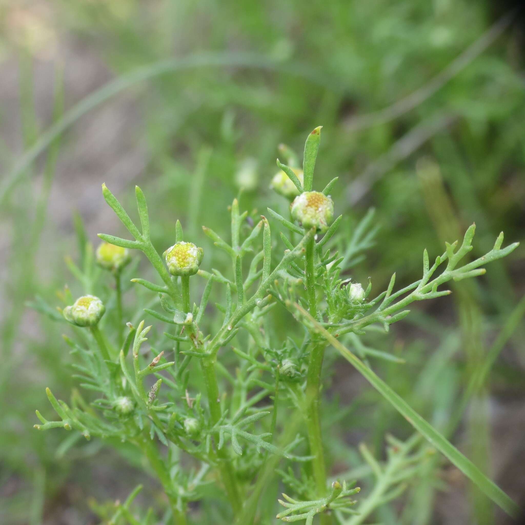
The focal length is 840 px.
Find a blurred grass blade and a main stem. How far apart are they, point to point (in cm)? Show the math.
Blurred grass blade: at (420, 424), depth ≈ 10.9 cm
Main stem: at (214, 406), depth ≈ 11.5 cm
Offset across the image ≈ 2.7 cm
Depth offset = 11.5 − 10.9 = 0.6 cm
Distance = √(offset across the image² + depth offset²) = √(2.7² + 0.6²) = 2.8 cm
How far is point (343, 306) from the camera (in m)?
0.11
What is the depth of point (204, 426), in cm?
11.6
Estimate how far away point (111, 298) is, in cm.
14.0
